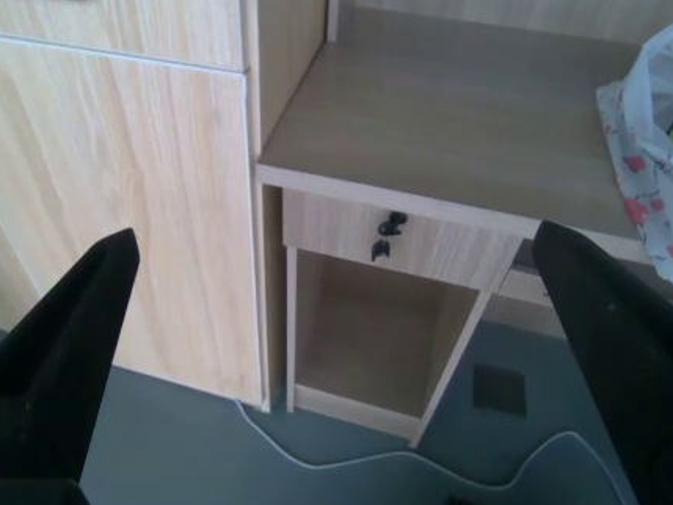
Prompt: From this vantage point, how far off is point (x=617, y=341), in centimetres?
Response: 10.3

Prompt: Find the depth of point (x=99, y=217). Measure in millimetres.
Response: 678

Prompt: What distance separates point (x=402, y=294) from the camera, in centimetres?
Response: 110.3

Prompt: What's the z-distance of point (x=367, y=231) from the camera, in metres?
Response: 0.605

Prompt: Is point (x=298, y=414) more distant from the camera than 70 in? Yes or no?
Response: no

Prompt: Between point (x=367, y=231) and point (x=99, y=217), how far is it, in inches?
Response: 14.6

